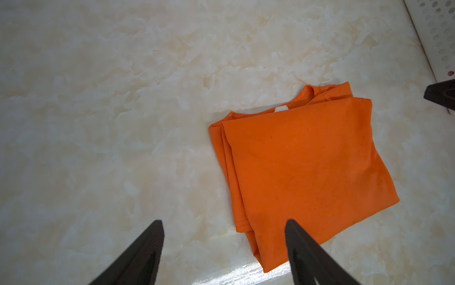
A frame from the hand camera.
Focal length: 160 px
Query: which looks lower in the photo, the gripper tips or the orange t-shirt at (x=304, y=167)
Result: The gripper tips are lower in the photo.
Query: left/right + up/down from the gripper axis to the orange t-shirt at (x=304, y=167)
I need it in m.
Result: Move the gripper 0.118 m to the right and 0.057 m down.
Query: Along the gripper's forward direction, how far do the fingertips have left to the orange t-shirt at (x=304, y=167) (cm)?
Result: Approx. 13.5 cm.
